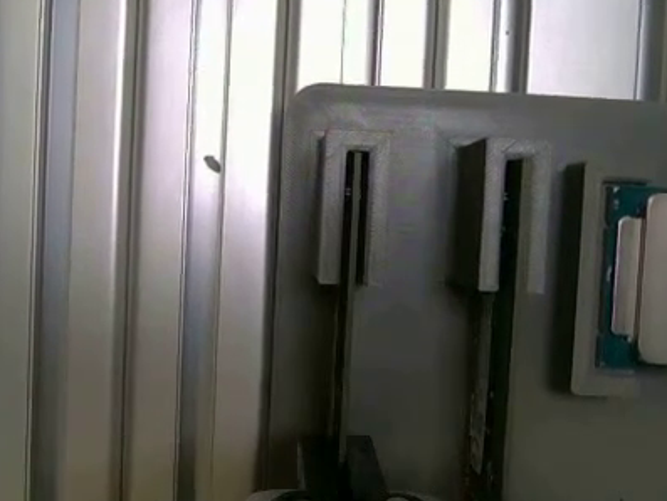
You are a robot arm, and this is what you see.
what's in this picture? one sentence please a grey plate with raised slotted holders sits on a ribbed metal surface, with thin boards standing in two slots, a green and silver chip-like part at the right, and dark gripper fingers at the bottom.
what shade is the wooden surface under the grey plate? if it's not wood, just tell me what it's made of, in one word metal
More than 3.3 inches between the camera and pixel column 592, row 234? Yes
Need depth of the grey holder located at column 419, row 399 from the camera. 6.8 inches
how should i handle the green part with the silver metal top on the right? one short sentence hold it gently by its edges and avoid touching any contacts.
